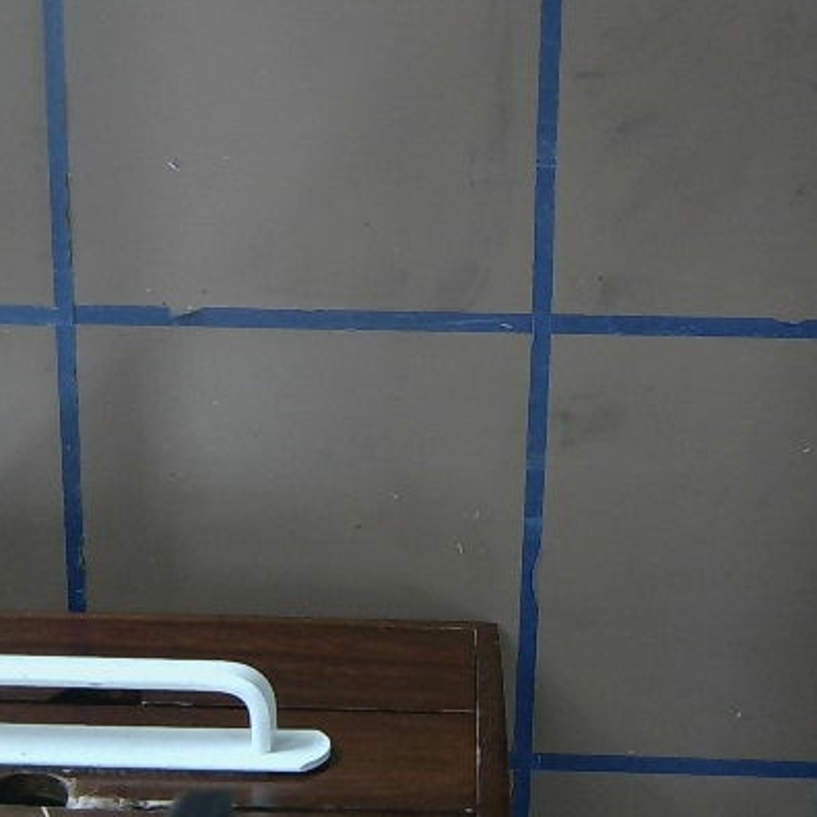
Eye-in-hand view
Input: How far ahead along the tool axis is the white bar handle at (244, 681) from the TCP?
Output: 179 millimetres.
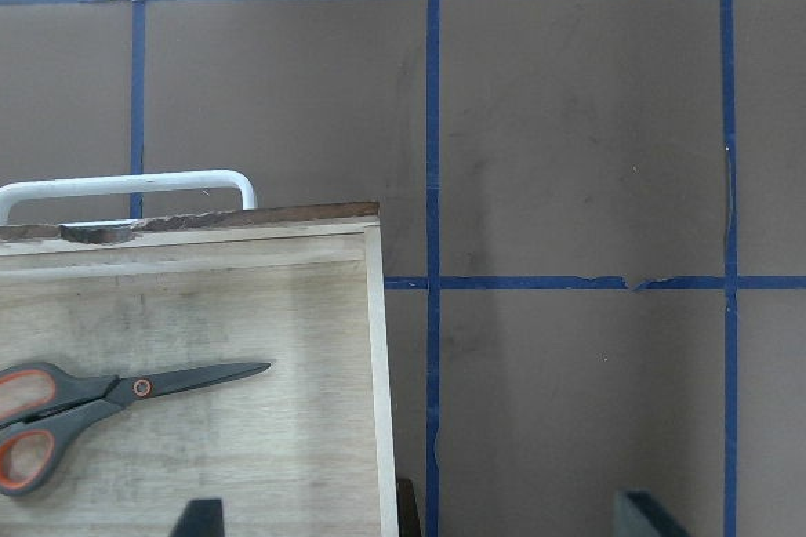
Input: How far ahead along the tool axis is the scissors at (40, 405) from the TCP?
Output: 228 millimetres.
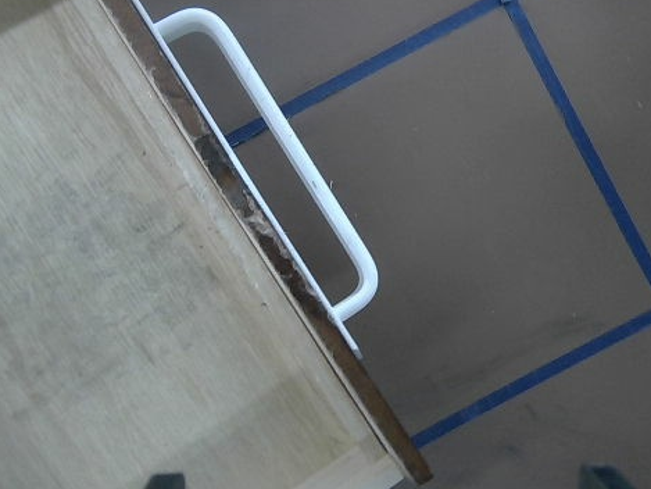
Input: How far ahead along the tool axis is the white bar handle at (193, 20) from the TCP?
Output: 151 millimetres.
